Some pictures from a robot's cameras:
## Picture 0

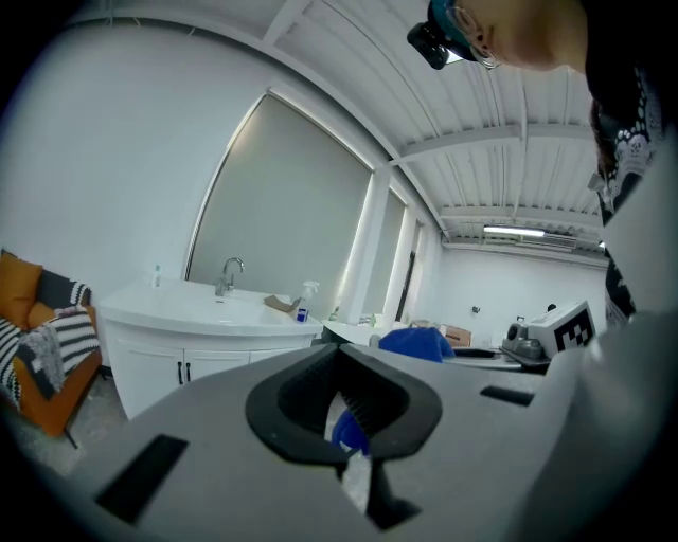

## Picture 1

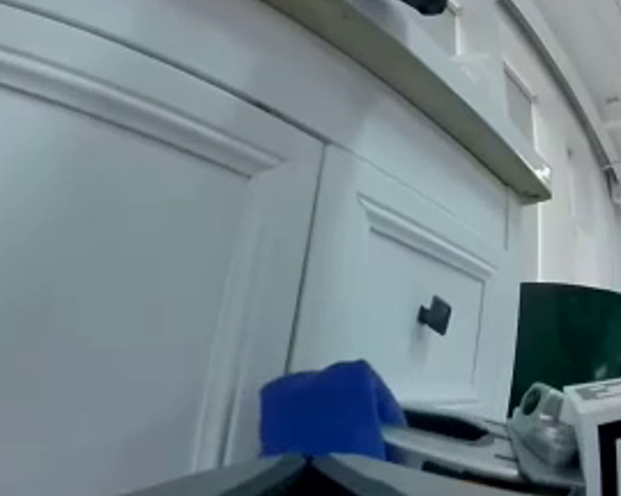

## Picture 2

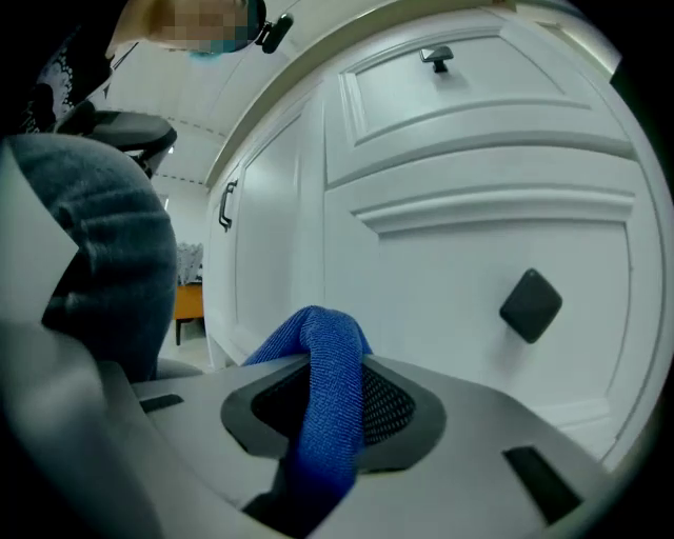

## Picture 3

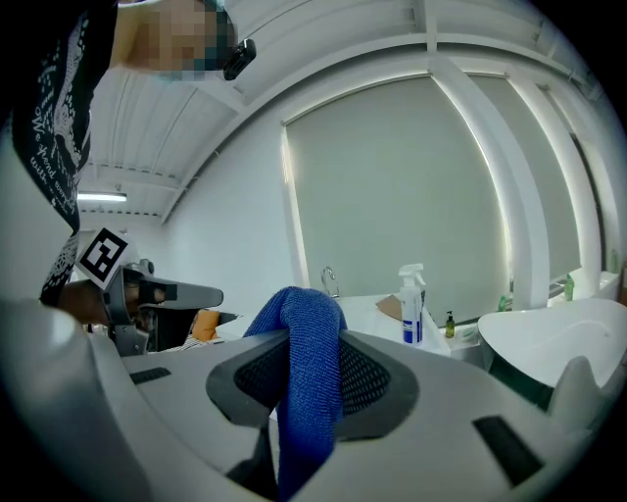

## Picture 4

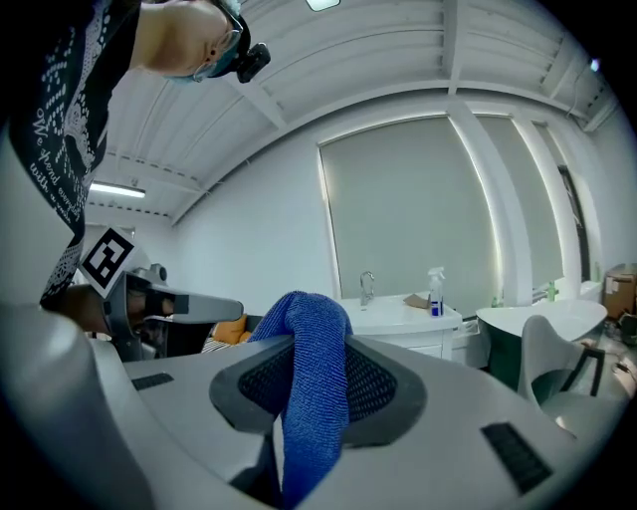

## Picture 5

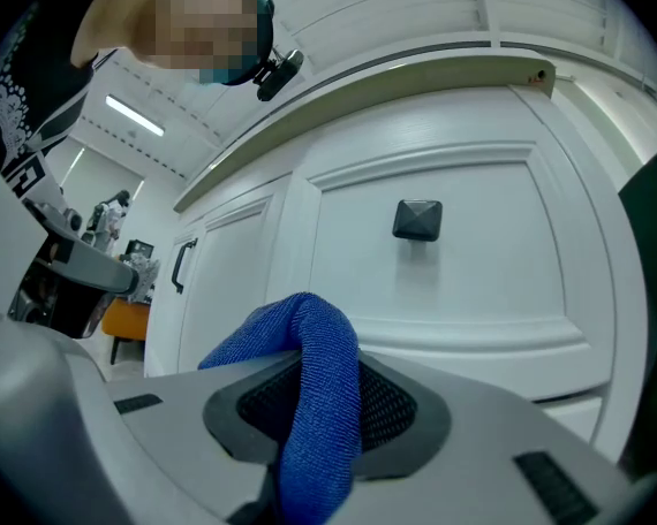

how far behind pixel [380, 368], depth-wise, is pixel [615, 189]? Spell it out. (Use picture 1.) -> Two hundred ninety-three centimetres
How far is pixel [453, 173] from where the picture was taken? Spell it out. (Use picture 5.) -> Twelve centimetres
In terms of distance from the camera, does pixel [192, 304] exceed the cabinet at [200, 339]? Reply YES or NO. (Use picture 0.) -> YES
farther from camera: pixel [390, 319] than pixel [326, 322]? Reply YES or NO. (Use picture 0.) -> YES
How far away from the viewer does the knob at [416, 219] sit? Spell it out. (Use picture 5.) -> Ten centimetres
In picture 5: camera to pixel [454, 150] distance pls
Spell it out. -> Eleven centimetres
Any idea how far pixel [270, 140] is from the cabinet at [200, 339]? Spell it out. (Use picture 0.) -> One hundred fifty-one centimetres
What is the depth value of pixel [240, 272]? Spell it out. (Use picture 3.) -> One hundred thirty-eight centimetres
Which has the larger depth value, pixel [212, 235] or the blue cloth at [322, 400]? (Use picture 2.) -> Pixel [212, 235]
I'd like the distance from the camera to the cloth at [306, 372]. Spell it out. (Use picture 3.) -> Eight centimetres
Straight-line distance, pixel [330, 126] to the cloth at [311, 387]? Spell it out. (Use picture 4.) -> Two hundred three centimetres
